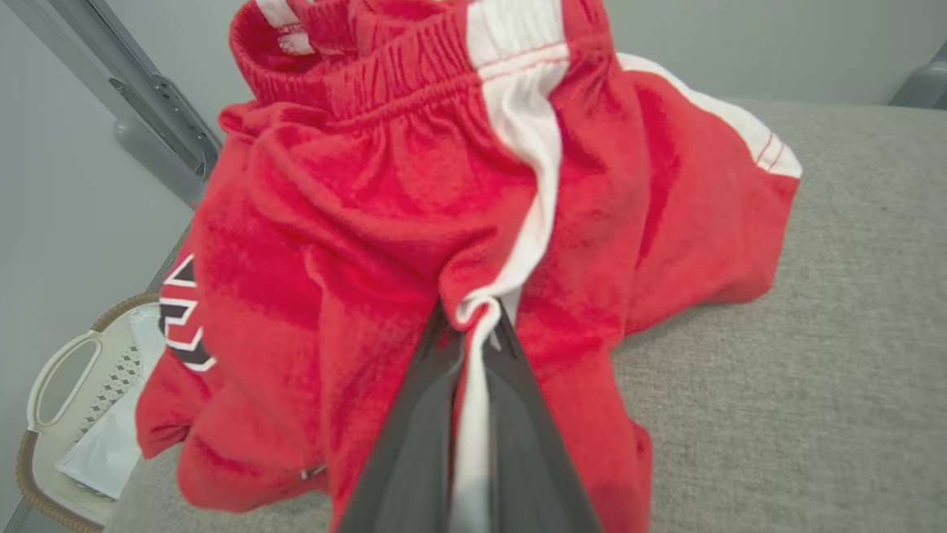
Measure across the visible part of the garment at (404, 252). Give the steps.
Real size: about 14.4 cm
Endpoints: (196, 210), (681, 309)
Size in the image = sqrt((681 - 196)^2 + (309 - 210)^2) = 495 px
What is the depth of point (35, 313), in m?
0.42
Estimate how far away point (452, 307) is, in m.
0.09
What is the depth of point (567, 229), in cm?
10.3
